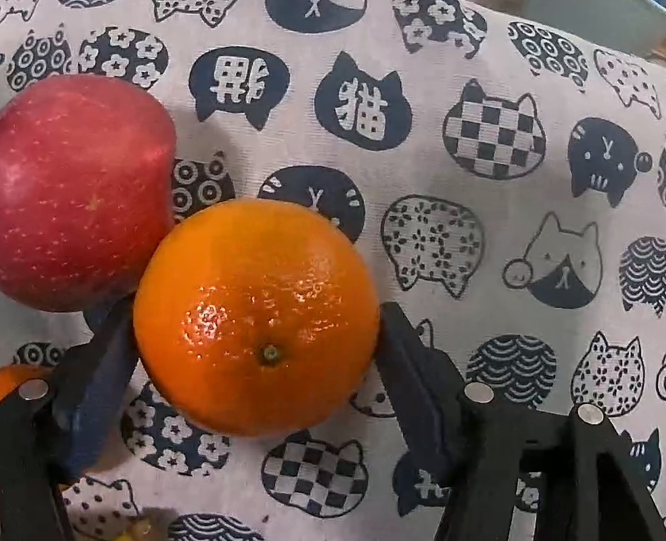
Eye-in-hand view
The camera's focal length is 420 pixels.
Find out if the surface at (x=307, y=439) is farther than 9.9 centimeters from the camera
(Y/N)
Y
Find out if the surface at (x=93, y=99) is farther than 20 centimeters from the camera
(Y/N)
N
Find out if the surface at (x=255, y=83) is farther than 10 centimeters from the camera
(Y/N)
Y
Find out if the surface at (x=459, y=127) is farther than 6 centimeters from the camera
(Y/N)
Y
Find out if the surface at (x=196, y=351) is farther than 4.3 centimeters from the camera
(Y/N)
Y
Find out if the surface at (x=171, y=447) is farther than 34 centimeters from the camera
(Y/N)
N
